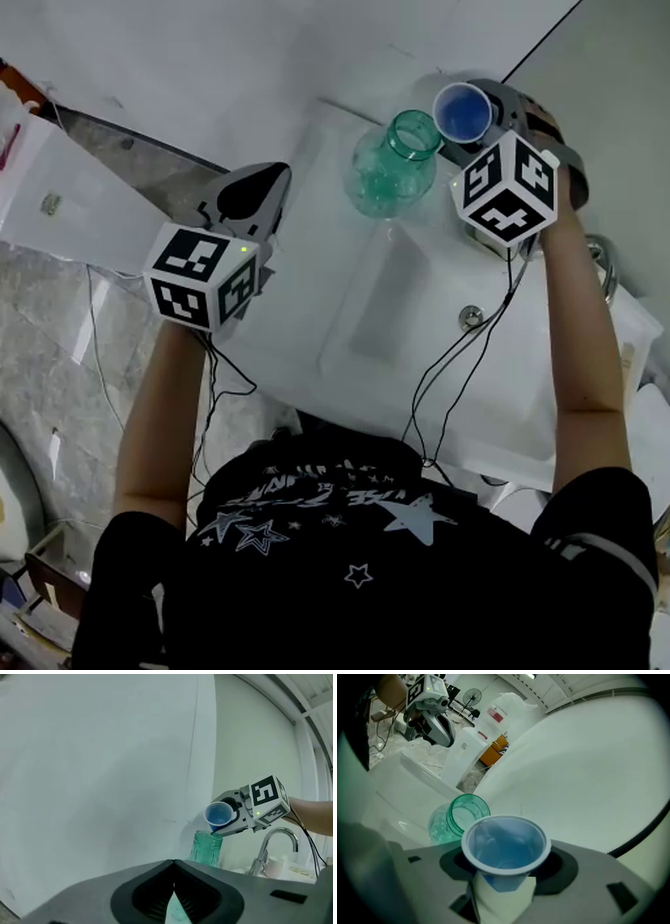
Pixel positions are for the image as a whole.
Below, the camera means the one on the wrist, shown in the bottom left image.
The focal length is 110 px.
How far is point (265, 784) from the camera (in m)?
0.180
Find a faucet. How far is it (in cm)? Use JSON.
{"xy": [263, 855], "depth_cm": 36.0}
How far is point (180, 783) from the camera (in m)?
0.345
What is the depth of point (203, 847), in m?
0.226
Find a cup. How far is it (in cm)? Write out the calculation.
Position in the image: (217, 814)
Opposite edges: (206, 822), (231, 806)
Size in pixels = √((231 − 206)² + (822 − 806)²) = 30 px
Physical size ≈ 7.7 cm
Depth = focal length × physical size ÷ size in pixels = 110 × 7.7 ÷ 30 = 28.2 cm
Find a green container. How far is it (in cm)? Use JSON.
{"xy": [207, 847], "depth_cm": 22.4}
